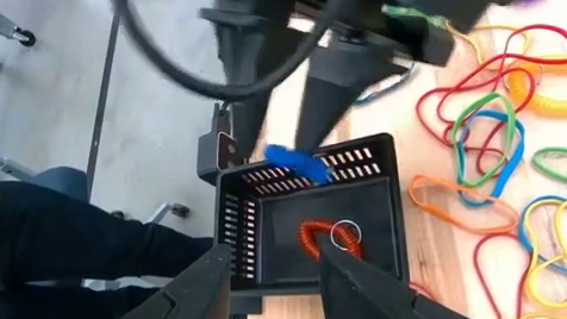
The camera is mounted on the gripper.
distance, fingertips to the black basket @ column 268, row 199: 10.7 inches
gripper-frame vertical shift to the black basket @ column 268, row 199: 3.2 inches down
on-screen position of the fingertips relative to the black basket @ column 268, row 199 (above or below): below
